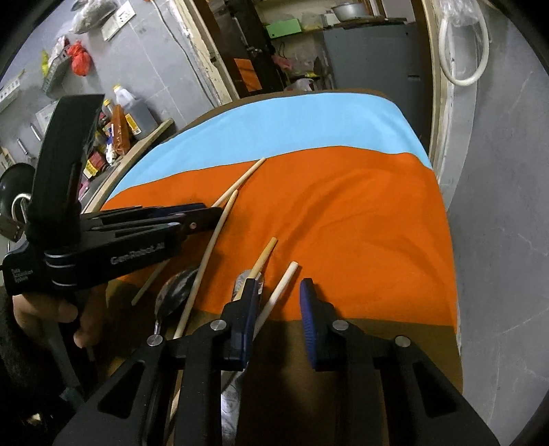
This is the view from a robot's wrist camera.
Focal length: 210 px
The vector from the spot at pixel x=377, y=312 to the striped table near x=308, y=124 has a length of 8 in.
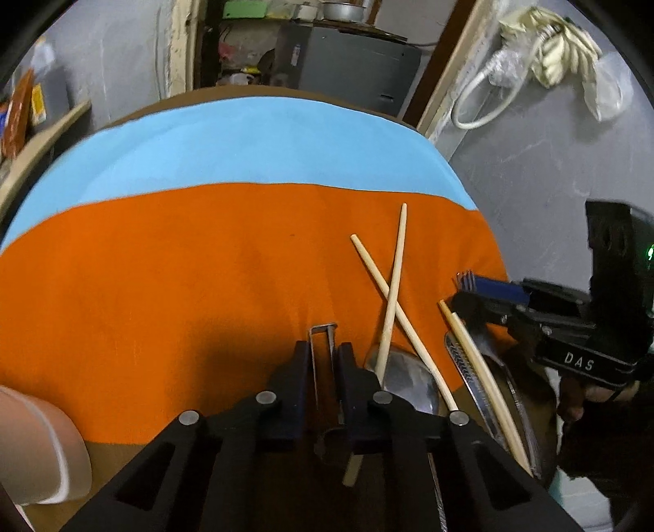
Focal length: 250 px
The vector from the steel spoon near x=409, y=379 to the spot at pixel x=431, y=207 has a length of 6 in.
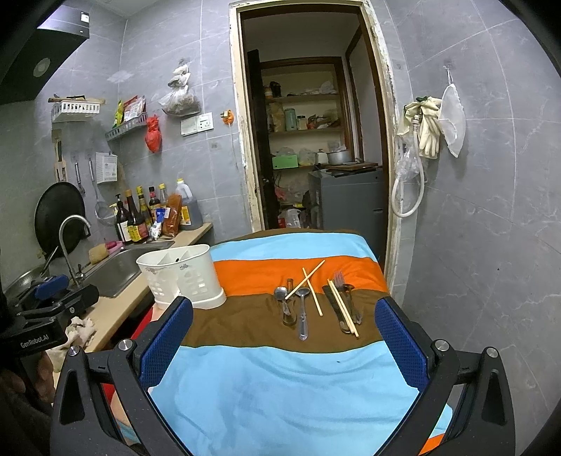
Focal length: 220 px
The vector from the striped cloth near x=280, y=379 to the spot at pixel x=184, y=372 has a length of 6 in.
